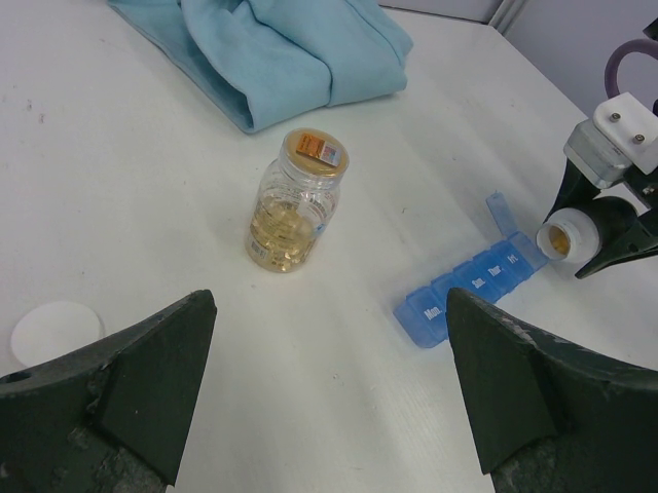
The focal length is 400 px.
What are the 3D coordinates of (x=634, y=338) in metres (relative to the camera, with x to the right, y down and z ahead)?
(0.286, 0.088, 0.378)

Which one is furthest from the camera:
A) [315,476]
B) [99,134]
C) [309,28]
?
[309,28]

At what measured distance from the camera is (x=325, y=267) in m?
0.302

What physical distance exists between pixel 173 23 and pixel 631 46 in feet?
1.281

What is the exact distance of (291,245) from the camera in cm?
26.2

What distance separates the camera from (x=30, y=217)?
0.247m

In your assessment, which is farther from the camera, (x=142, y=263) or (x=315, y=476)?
(x=142, y=263)

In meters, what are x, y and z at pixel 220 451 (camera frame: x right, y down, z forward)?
(-0.060, 0.108, 0.208)

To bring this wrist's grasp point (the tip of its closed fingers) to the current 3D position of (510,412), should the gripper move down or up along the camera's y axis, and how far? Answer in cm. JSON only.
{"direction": "down", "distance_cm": 2.1}

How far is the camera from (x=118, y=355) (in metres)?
0.086

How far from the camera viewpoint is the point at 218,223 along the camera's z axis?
29.2 centimetres

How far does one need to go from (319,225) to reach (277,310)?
0.065 m

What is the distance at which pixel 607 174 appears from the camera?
0.812 feet

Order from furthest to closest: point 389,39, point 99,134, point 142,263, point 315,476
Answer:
1. point 389,39
2. point 99,134
3. point 142,263
4. point 315,476

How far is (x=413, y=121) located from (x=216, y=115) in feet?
0.752

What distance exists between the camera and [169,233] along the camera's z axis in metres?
0.273

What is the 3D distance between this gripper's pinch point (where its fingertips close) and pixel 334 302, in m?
0.139

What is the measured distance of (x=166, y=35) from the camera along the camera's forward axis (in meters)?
0.390

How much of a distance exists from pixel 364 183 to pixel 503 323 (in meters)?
0.281

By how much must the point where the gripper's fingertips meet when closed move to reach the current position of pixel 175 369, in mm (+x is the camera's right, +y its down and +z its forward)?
(-42, 15, -38)

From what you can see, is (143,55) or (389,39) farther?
(389,39)

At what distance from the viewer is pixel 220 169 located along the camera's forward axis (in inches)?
12.73

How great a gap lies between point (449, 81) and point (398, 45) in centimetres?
12.2

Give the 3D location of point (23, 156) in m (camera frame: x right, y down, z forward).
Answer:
(-0.212, -0.061, 0.270)

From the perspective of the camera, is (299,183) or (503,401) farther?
(299,183)

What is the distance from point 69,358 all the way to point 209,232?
204 mm

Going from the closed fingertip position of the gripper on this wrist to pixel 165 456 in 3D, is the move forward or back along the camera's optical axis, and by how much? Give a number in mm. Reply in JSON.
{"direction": "back", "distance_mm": 44}
